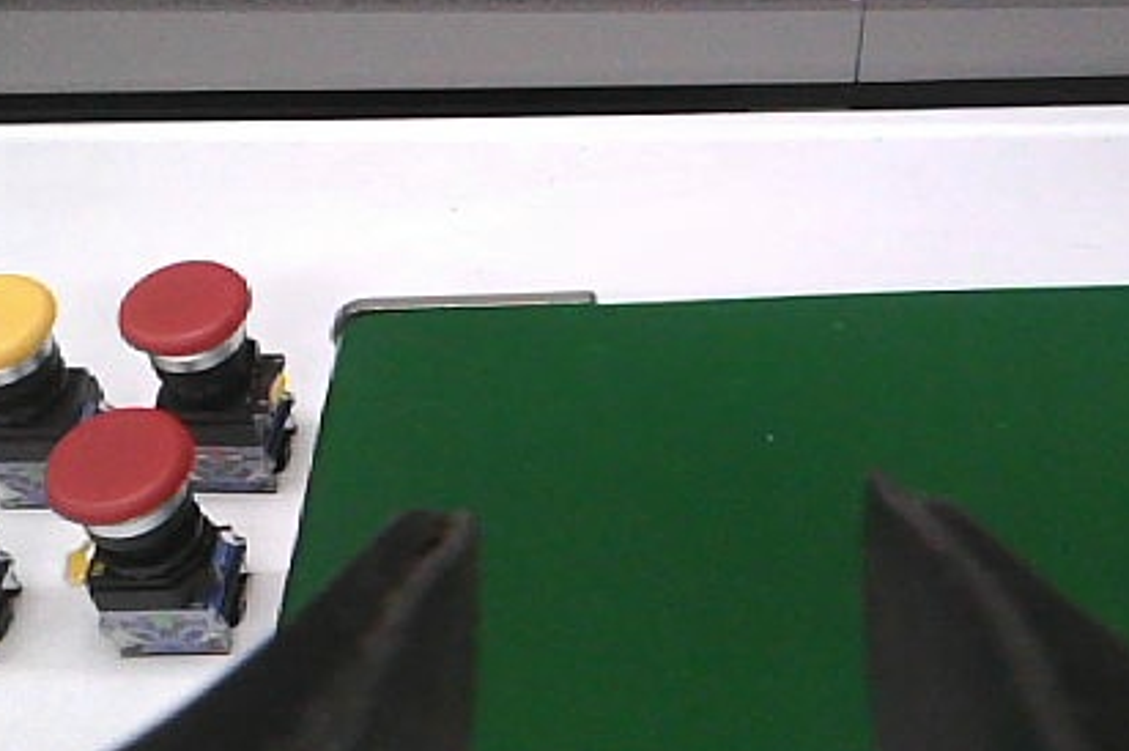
Question: In a horizontally flipped print of this photo, which half, left or right, should you tell a friend to check for the red button @ 124,461?
Answer: right

Question: If an object sitting exactly at the photo's centre swapped places with the red button @ 124,461, which way would the red button @ 124,461 move, right or left?
Answer: right

